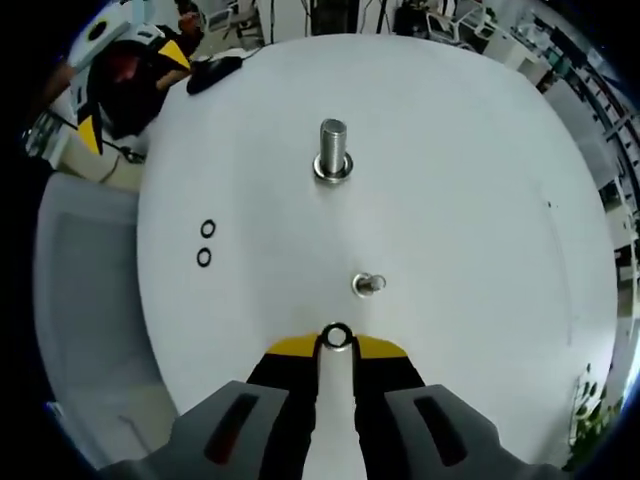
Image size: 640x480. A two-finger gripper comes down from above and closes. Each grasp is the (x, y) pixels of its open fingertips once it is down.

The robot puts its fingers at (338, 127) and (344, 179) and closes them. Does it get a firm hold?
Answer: Yes

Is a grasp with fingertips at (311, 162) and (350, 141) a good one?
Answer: Yes

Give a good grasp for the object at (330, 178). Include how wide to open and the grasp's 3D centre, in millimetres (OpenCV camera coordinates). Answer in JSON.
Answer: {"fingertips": [[313, 129], [352, 178]], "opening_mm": 61, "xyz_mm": [3, -75, 161]}

